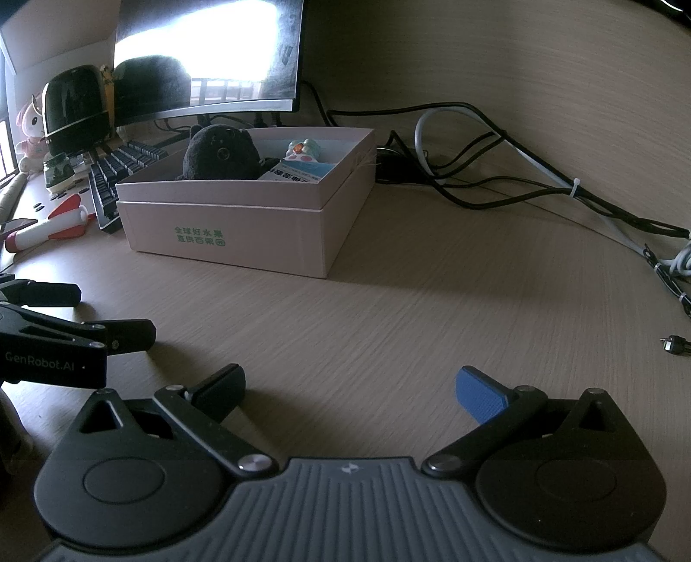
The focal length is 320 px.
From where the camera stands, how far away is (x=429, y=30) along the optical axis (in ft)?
0.964

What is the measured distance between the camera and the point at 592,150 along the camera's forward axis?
258 millimetres

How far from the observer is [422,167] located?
33.0cm

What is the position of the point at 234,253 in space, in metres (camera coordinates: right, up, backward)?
(-0.087, 0.030, -0.225)

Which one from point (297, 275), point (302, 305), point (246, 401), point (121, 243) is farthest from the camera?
point (121, 243)

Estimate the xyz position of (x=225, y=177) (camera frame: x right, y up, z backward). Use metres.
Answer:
(-0.102, 0.094, -0.232)

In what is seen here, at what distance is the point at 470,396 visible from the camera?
115 mm

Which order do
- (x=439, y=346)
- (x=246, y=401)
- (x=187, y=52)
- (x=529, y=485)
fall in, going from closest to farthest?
(x=529, y=485)
(x=246, y=401)
(x=439, y=346)
(x=187, y=52)

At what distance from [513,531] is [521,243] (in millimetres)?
281

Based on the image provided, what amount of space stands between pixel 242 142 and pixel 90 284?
185 mm

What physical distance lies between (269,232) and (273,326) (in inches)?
2.49

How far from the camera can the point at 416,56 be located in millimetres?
326

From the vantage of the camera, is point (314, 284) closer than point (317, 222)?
No

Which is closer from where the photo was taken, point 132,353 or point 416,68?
point 132,353

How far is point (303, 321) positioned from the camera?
0.190 m

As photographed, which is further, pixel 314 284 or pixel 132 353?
pixel 314 284

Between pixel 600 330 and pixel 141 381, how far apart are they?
0.300m

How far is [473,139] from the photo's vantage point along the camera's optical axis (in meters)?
0.345

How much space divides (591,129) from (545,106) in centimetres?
5.9

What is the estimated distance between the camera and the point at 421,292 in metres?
0.211

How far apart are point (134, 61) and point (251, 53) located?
1.578ft

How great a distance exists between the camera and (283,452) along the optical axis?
0.126 meters

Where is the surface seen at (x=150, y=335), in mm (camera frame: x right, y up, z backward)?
(-119, -24, -163)
